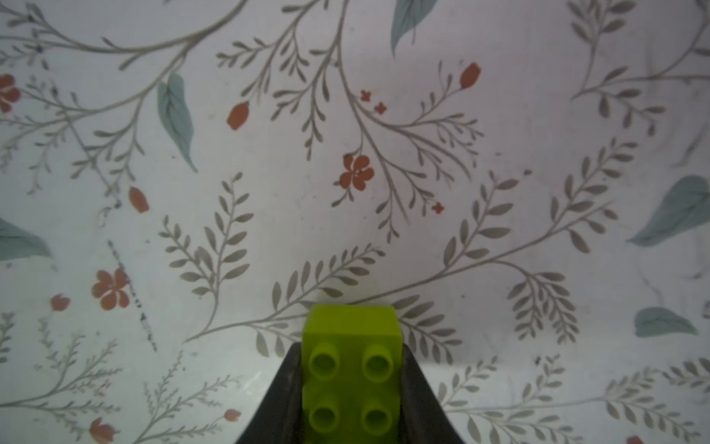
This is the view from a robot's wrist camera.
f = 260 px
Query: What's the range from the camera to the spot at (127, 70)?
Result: about 9.4 cm
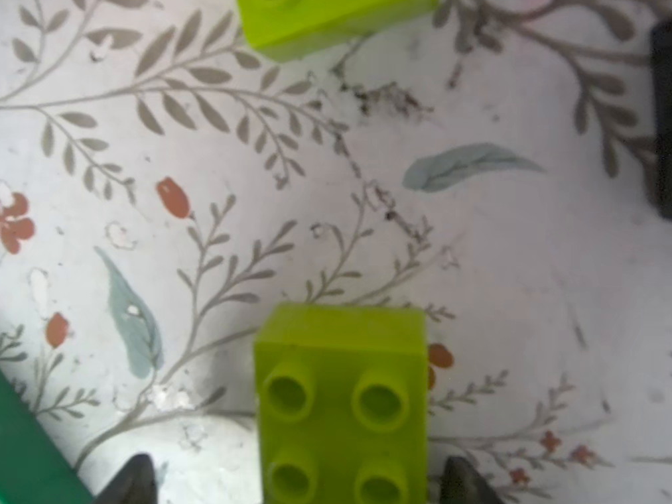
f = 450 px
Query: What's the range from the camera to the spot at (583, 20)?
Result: about 8.0 cm
